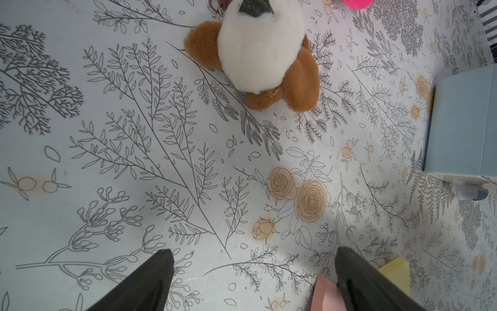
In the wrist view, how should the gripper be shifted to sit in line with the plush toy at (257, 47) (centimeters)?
0.4 centimeters to the right; 9.6 centimeters up.
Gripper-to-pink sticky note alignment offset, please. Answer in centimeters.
7.1 centimeters to the right; 9.8 centimeters down.
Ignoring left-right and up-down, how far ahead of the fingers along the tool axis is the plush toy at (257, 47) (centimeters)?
6.2 centimeters.
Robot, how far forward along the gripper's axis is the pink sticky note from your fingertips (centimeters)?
2.8 centimeters.
